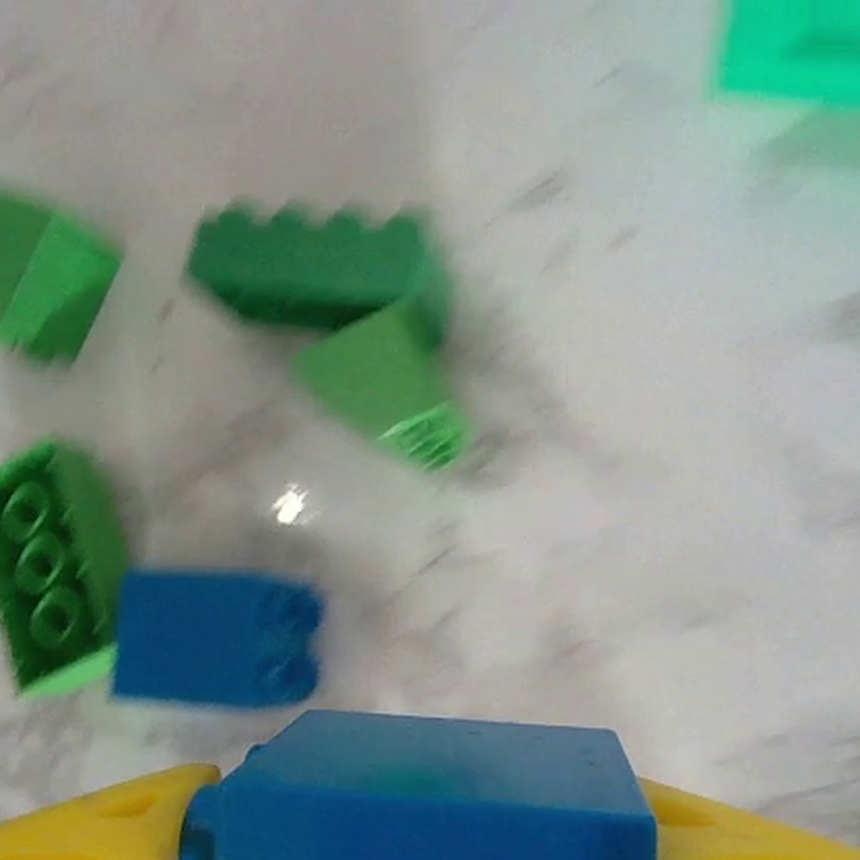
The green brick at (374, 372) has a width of 2.5 centimeters.
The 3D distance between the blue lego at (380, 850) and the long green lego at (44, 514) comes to 18.1 centimeters.
